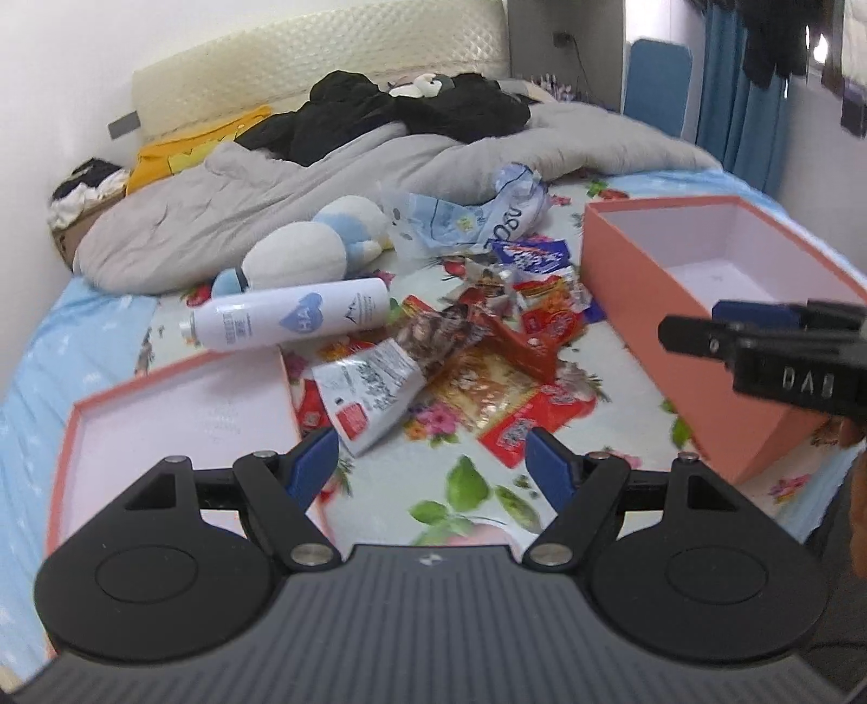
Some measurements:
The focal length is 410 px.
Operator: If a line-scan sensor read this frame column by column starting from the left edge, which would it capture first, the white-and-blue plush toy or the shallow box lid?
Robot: the shallow box lid
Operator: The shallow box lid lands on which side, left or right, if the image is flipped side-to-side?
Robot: right
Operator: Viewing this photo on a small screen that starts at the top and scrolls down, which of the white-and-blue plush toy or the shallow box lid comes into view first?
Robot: the white-and-blue plush toy
